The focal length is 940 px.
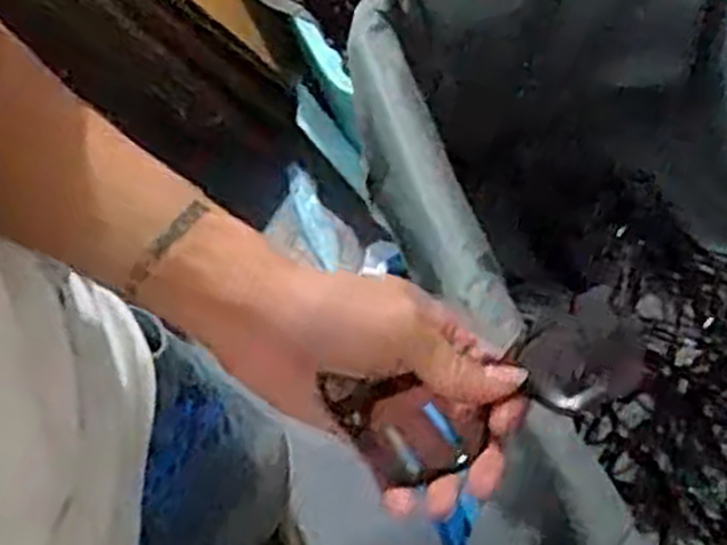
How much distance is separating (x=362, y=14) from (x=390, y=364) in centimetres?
49.8

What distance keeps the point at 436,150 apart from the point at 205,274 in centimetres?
43.9

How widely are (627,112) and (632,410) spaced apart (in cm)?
33.1

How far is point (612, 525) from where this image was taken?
0.630m

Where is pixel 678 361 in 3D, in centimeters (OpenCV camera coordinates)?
(33.3, 9.2, 97.4)

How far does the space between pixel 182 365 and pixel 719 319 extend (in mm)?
620

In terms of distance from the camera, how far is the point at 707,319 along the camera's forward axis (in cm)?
98.8

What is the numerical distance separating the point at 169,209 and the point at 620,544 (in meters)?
0.395

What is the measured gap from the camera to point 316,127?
147.7cm

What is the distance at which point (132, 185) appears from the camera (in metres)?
0.412

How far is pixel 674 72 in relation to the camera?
99.3 centimetres

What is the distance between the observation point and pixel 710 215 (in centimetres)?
100.3

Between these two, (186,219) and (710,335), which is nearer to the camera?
(186,219)

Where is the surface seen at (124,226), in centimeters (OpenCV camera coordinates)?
(-10.1, -2.1, 41.0)

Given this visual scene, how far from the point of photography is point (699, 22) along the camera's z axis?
94.1 centimetres

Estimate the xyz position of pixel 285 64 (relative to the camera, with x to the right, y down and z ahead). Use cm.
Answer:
(-12.0, -33.0, 146.2)

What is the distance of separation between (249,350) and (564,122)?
28.64 inches

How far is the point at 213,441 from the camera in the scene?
0.619m

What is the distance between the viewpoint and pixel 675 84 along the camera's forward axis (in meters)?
1.003
